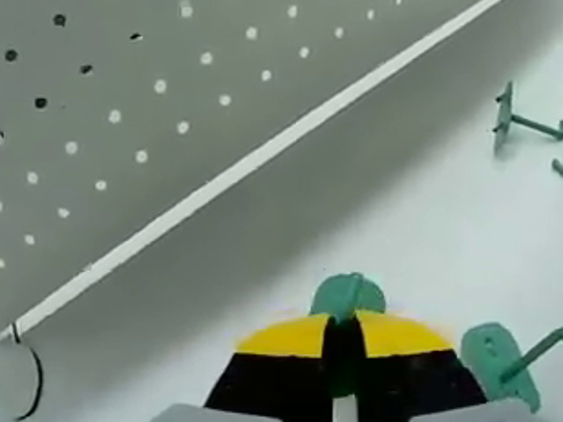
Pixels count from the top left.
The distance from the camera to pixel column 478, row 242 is 15.7 cm.
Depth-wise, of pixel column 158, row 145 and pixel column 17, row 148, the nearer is pixel column 17, row 148.
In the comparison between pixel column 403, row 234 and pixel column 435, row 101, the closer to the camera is pixel column 403, row 234.
